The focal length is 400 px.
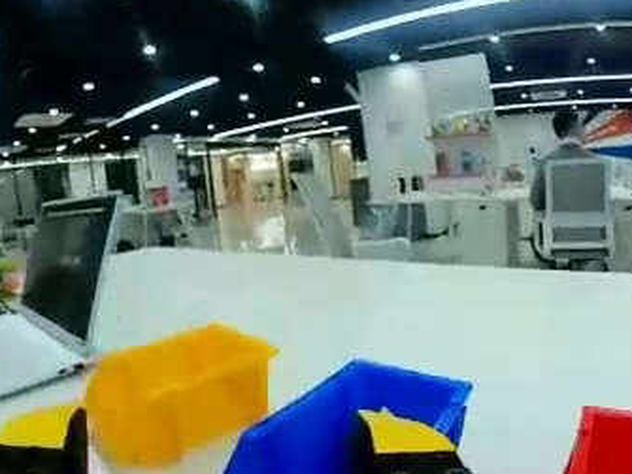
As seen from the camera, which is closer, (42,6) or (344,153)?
(42,6)

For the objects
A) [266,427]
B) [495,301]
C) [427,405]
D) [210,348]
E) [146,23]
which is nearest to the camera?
[266,427]

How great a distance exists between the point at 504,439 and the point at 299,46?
449.0cm

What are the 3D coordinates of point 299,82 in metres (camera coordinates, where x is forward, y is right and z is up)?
(5.097, -0.160, 2.072)

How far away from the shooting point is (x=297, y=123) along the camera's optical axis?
16.744 ft

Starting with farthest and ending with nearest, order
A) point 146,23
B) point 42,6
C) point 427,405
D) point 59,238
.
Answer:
1. point 146,23
2. point 42,6
3. point 59,238
4. point 427,405

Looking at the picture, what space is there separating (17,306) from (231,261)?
2.095 feet

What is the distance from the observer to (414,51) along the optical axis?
15.517 ft

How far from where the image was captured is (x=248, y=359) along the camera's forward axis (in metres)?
0.352

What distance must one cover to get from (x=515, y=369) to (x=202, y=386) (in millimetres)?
360

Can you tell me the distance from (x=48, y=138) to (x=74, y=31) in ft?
7.116

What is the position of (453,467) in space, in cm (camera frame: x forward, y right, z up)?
(8.1, 3.7, -5.4)

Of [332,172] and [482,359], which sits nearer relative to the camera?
[482,359]

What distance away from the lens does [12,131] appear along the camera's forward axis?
4.147 m

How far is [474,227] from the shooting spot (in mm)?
2861

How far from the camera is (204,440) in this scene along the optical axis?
32.3 cm

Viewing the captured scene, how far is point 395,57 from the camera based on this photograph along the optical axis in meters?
4.886

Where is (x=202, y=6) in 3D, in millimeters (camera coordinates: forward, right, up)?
(2999, -894, 2047)

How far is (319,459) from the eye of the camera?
0.946ft

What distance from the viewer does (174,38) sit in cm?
347.5

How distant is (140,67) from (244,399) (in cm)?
455.2

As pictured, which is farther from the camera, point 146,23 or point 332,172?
point 332,172

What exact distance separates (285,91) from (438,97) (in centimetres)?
216.7
